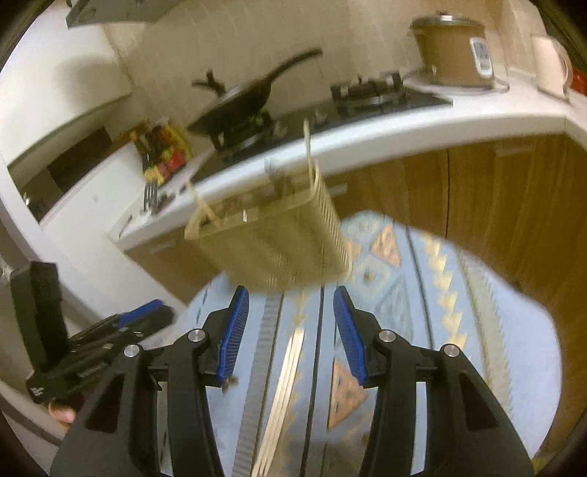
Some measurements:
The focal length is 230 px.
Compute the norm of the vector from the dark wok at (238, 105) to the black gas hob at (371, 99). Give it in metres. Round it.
0.35
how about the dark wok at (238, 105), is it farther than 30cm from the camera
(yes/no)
Yes.
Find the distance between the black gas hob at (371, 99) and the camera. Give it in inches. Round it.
19
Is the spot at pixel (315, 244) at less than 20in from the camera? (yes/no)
Yes.
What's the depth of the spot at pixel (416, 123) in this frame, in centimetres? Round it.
32
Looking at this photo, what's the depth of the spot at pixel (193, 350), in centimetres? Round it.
7
